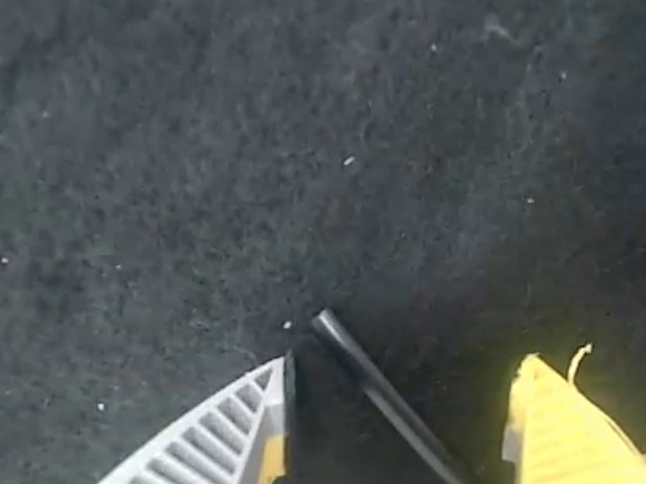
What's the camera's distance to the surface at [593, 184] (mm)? 108
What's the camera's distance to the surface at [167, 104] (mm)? 109
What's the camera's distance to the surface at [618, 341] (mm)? 113
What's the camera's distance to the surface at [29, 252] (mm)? 115
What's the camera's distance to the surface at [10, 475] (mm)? 124
